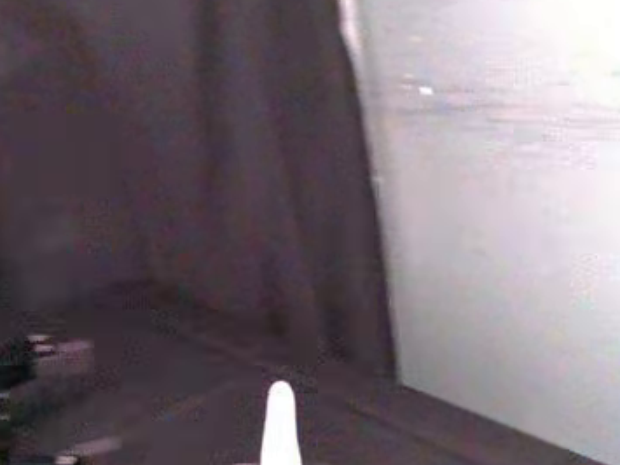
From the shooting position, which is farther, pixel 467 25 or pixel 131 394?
pixel 467 25

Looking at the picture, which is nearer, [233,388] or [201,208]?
[233,388]

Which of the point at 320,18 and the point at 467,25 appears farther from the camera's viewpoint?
the point at 320,18

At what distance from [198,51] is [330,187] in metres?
0.239

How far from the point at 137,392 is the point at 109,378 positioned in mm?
48

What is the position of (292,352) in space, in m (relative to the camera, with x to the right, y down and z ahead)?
(-0.017, 0.109, 0.629)

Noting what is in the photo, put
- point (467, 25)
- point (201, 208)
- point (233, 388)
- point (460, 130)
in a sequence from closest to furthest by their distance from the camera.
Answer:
point (233, 388) < point (467, 25) < point (460, 130) < point (201, 208)

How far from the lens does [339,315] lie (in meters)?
0.944

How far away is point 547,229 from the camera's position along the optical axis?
768 mm

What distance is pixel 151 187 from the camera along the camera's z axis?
2.796 feet

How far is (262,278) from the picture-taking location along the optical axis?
3.047ft

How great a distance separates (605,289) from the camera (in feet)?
2.440

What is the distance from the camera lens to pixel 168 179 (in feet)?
2.808

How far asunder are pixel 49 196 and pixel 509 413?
2.054ft

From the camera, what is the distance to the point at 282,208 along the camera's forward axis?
35.83 inches

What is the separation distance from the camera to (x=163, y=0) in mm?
796

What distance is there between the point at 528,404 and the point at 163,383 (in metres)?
0.476

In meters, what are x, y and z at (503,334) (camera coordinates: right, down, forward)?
(0.229, 0.122, 0.853)

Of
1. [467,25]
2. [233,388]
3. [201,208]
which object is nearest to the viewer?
[233,388]

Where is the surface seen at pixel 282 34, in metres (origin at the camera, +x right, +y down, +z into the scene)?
(-0.035, -0.242, 0.840)

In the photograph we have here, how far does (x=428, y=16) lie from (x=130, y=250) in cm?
45.8

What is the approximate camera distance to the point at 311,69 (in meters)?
0.852

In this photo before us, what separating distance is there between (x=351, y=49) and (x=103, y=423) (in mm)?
540
